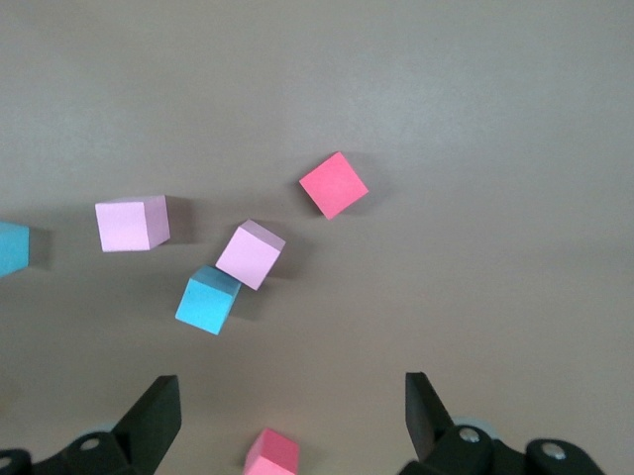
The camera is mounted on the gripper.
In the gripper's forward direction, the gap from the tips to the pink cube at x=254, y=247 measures 30.8 cm.
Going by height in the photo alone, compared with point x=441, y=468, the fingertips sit higher.
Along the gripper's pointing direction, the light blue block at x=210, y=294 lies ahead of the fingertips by 31.6 cm.
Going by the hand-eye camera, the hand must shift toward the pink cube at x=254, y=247 up.
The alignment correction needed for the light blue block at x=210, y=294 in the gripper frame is 12.3 cm to the left and 4.7 cm down.
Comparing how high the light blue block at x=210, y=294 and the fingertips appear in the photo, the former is higher.
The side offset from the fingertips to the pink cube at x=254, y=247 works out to 6.6 cm to the left.
